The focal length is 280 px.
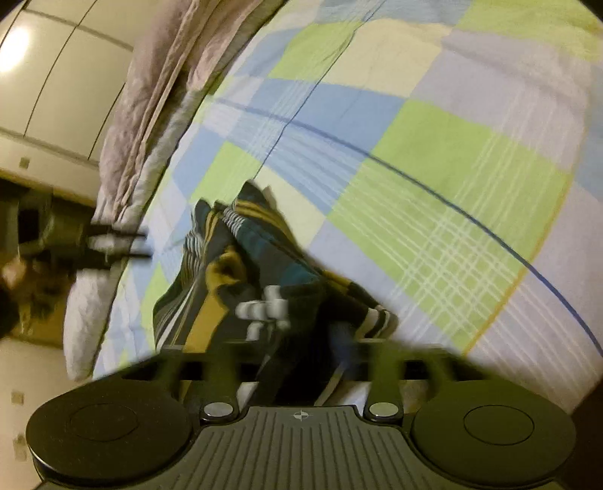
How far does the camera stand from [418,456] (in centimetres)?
4.0

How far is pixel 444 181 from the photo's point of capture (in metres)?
0.177

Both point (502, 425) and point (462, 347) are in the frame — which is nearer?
point (502, 425)

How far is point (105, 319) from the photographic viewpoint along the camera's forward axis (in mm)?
757

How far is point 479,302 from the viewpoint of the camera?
146mm

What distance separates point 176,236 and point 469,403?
0.512m

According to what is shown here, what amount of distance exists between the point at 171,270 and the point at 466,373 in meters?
0.483

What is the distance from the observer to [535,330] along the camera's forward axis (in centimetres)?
11.8

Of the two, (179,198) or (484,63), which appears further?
(179,198)

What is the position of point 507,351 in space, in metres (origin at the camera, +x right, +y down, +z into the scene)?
(0.119, 0.052, 0.126)

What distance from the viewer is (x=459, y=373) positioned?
7.1cm

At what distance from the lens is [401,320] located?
17.6 cm

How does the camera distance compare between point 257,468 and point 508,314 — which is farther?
point 508,314

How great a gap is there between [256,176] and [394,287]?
0.232 m

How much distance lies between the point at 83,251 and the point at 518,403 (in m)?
0.358

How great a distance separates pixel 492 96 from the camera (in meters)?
0.156

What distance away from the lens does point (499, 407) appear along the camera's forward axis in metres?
0.048

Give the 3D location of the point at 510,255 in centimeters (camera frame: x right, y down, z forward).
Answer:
(12.6, -0.4, 13.7)

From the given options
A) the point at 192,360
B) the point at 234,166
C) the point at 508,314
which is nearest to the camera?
the point at 192,360

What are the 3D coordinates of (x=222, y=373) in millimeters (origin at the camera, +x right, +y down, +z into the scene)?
(-23, 31, 72)

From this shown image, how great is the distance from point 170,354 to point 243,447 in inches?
1.96

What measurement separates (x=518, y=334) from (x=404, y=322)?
0.253 ft

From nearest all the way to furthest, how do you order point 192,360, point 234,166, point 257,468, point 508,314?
point 257,468 → point 192,360 → point 508,314 → point 234,166
